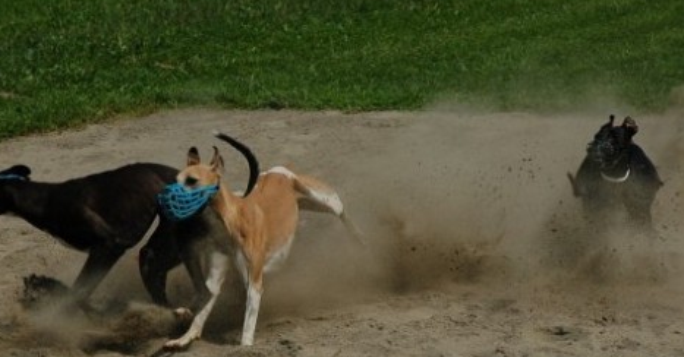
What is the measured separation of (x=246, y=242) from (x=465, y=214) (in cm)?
337

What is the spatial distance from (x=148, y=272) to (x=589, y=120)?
7.32m

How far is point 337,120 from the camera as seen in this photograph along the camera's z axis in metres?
16.8

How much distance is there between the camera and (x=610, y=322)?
10286mm

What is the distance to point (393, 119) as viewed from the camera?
1688 centimetres

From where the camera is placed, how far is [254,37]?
22.3 metres

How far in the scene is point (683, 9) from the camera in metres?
23.8

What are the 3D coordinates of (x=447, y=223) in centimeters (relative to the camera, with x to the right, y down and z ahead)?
(90, 38, 1280)

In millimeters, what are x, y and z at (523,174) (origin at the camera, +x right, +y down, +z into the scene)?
(1756, -35, 14564)

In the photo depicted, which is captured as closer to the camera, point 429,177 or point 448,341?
point 448,341

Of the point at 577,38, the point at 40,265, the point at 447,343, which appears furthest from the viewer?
the point at 577,38

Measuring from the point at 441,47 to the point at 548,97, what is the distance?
3.58 m

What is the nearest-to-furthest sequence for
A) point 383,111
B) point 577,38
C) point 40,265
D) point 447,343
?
point 447,343 → point 40,265 → point 383,111 → point 577,38

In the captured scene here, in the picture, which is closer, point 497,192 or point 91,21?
point 497,192

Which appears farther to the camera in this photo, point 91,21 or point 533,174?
point 91,21

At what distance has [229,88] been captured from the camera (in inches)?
732

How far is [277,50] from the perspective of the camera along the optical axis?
70.9 ft

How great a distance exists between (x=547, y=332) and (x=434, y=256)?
197 centimetres

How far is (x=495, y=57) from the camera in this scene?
20.7m

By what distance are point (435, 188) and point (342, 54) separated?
7552mm

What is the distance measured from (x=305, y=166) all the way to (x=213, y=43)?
290 inches

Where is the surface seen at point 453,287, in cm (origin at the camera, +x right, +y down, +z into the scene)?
(85, 83, 1148)

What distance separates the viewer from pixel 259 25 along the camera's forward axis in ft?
75.2
